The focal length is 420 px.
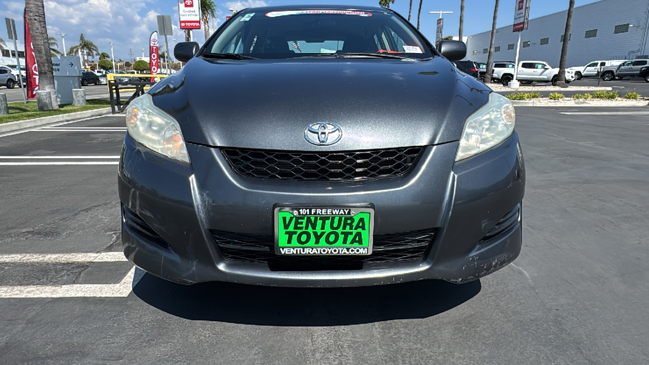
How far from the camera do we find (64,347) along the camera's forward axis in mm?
1666

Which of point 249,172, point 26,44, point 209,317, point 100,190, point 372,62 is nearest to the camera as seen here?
point 249,172

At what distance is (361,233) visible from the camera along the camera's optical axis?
1.50 meters

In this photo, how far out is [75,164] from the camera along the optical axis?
4.93 metres

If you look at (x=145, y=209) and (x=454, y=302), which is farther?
(x=454, y=302)

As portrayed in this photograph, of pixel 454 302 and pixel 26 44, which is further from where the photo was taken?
pixel 26 44

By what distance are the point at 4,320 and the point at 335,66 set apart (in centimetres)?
188

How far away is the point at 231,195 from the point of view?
1483 millimetres

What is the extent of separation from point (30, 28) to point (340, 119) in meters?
12.8

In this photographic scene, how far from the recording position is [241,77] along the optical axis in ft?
6.13

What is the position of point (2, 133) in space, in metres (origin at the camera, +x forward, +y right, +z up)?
(7.54, -5.89, 0.90)

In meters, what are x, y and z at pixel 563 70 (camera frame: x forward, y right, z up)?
(22.24, 12.47, 5.86)

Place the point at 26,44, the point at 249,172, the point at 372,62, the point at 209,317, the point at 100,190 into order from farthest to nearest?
the point at 26,44 → the point at 100,190 → the point at 372,62 → the point at 209,317 → the point at 249,172

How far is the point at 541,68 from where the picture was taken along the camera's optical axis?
27.2 meters

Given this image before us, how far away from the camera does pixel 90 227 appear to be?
116 inches

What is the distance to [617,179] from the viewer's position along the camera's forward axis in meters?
4.28

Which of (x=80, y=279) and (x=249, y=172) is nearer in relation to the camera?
(x=249, y=172)

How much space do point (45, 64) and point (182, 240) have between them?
12384mm

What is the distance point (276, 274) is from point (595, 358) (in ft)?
4.17

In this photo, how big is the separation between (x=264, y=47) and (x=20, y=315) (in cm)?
189

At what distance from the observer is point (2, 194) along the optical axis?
12.2ft

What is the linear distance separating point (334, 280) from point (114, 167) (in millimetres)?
4027

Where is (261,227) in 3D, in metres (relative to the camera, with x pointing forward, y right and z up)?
(1.48, -0.22, -0.16)
